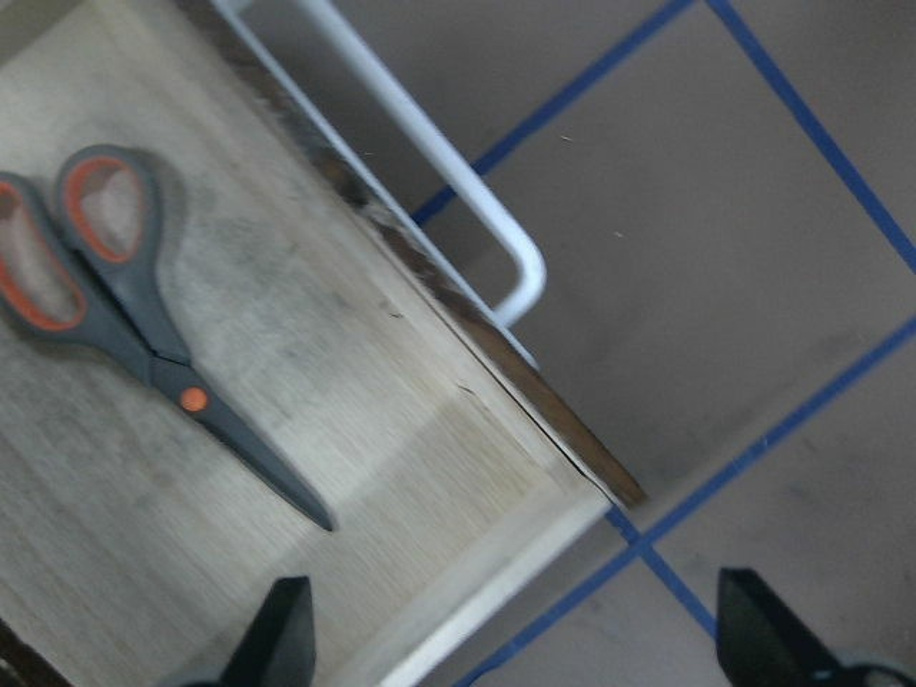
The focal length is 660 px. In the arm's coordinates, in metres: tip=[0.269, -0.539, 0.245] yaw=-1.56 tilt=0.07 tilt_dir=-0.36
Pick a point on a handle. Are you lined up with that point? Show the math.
Handle: at (49, 294)
Where the gripper would land: (484, 469)
Error right in the picture: about -0.175 m
Error up in the picture: about 0.078 m
Picture right, in the arm's axes = (cos(yaw), sin(yaw)) = (cos(-1.56), sin(-1.56)) = (0.011, -1.000)
Picture up, in the arm's axes = (-sin(yaw), cos(yaw)) = (1.000, 0.011)
Move = error right * picture right + error up * picture up = -0.175 * (0.011, -1.000) + 0.078 * (1.000, 0.011) = (0.076, 0.176) m
Target = tip + move = (0.269, -0.539) + (0.076, 0.176) = (0.345, -0.363) m
Distance to move = sqrt(0.076^2 + 0.176^2) = 0.192 m
Lined up (within 0.02 m)? 0.192 >= 0.02, so no
